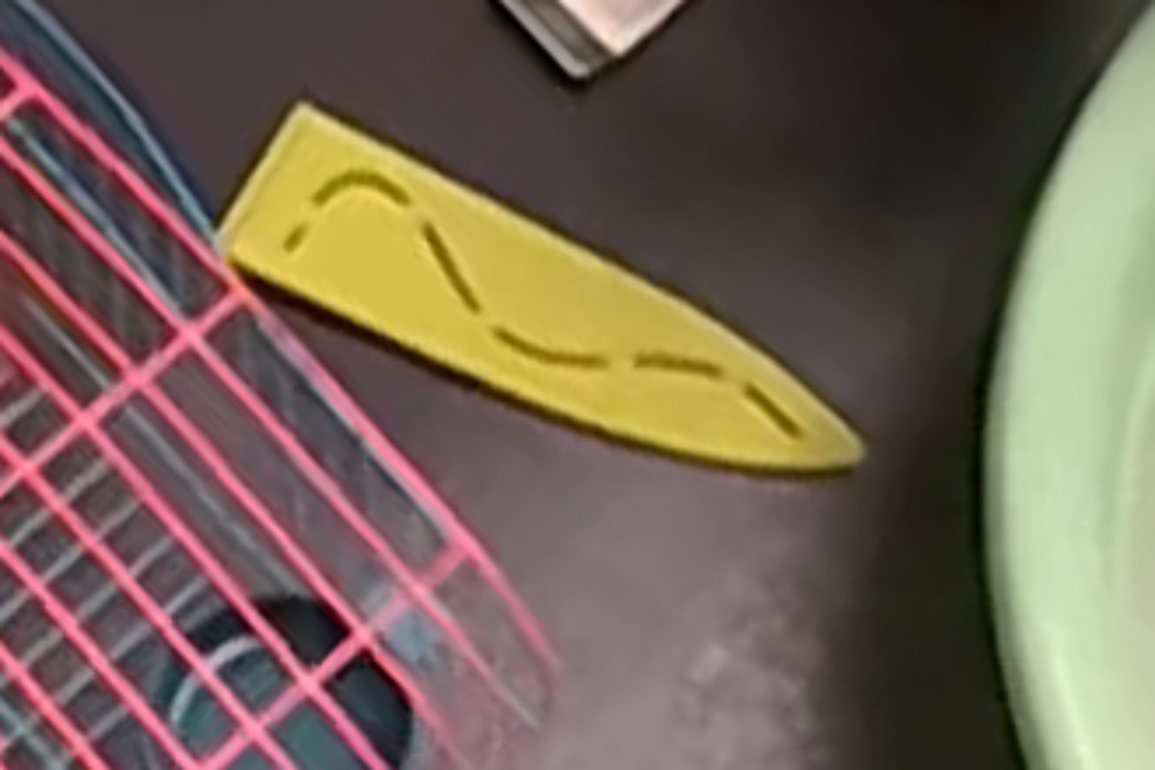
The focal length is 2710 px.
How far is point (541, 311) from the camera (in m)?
0.626
